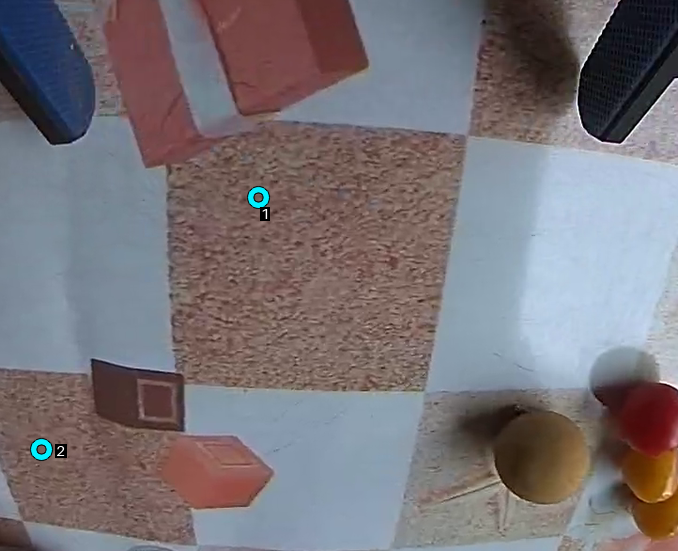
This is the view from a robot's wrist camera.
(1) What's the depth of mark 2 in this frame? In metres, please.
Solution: Around 0.151m.
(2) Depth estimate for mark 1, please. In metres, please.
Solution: Estimated at 0.124m.
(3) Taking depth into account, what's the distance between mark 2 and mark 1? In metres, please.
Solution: The distance is about 0.103m.
